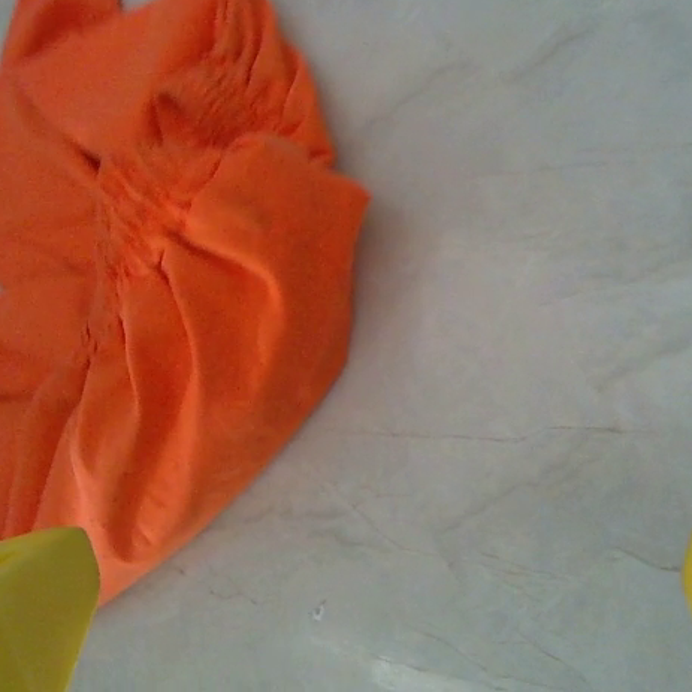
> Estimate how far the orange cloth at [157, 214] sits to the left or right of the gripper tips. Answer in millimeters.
91 millimeters left
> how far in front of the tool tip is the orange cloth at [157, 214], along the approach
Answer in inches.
About 6.5 inches
